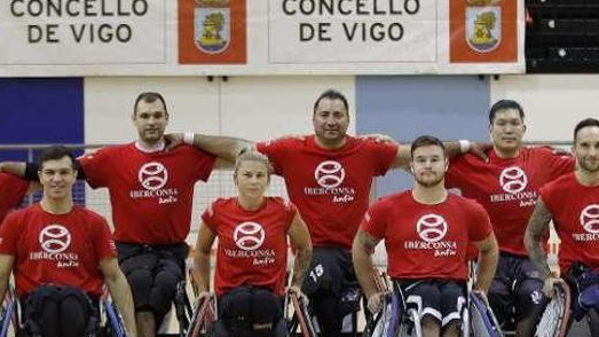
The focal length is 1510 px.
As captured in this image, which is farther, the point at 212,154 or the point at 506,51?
the point at 506,51

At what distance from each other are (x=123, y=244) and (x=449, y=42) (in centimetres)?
825

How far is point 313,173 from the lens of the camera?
809cm

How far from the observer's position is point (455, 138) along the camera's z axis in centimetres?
1584

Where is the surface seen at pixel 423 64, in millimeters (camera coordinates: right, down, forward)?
(1283, -1075, 15737)

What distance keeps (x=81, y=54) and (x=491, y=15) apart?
14.0ft

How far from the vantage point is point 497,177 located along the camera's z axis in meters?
8.14

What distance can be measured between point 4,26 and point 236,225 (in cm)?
894

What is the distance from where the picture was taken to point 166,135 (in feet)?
26.6

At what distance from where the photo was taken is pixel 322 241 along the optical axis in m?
8.01

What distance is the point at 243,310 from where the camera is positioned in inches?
276

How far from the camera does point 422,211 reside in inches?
289

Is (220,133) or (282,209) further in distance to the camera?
(220,133)

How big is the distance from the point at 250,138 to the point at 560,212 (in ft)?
28.0

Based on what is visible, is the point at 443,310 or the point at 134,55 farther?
the point at 134,55

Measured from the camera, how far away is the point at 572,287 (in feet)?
24.3

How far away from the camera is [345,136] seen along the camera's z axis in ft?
26.8

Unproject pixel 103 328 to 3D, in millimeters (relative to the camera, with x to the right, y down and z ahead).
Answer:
(-930, 758, 7147)

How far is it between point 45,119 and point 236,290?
9.23 meters

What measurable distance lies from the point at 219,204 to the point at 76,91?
8.75m

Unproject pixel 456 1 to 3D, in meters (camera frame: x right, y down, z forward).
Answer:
(1.62, -1.72, 15.65)
